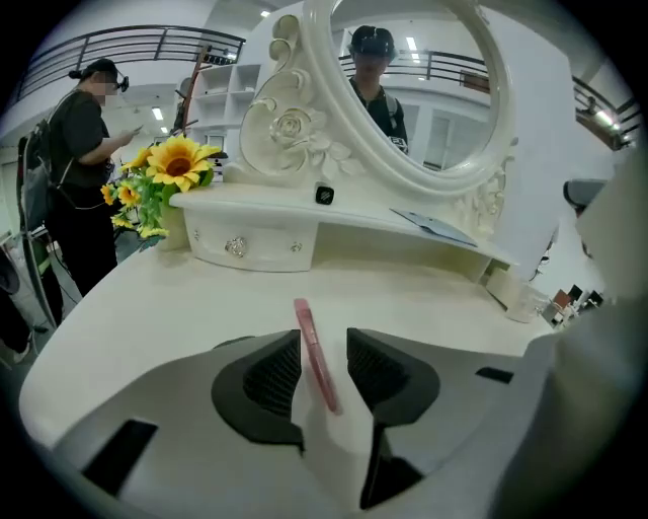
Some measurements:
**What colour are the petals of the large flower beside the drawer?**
Yellow

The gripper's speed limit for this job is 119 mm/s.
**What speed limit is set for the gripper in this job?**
The gripper's speed limit is 119 mm/s.

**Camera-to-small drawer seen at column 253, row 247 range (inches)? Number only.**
6.7

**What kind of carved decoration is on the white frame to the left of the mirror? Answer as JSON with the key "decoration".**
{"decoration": "flowers and scrolls"}

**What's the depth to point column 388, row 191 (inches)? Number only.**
10.4

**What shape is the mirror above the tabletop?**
Oval

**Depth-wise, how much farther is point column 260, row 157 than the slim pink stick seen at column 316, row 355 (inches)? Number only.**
4.1

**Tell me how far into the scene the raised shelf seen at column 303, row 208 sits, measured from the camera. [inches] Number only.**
6.0

